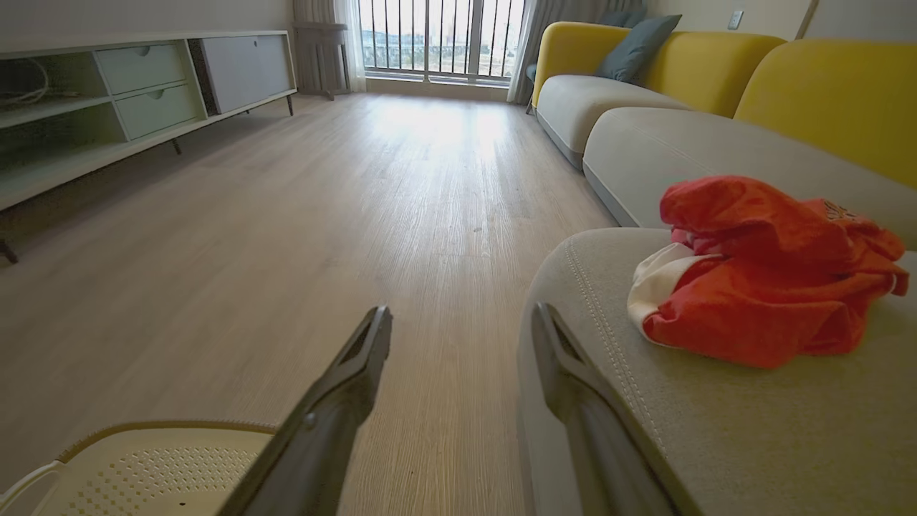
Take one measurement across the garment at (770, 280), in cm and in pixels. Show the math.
True size ~ 13.0 cm
Edges: (749, 365), (792, 198)
Size in the image = sqrt((792 - 749)**2 + (365 - 198)**2) = 172 px
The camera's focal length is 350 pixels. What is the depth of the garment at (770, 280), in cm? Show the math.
Distance = focal length * true size / size in the image = 350 * 13.0 / 172 = 26.5 cm
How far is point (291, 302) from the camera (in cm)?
84.6
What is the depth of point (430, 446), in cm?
56.8
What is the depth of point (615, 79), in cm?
216.3
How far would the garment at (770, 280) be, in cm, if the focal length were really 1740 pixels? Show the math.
Distance = focal length * true size / size in the image = 1740 * 13.0 / 172 = 131.5 cm
